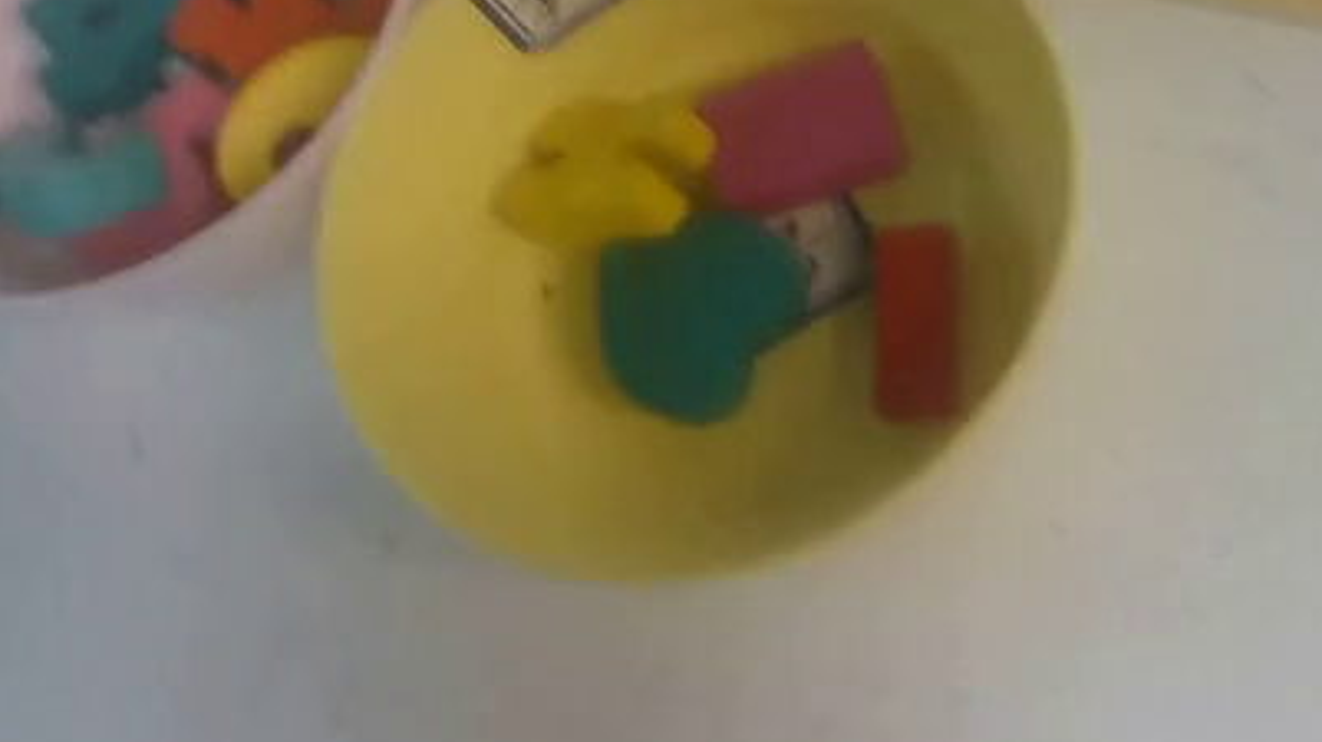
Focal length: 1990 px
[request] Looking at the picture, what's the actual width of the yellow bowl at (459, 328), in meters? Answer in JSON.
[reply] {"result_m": 0.123}
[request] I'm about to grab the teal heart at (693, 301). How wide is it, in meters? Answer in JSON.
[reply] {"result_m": 0.032}
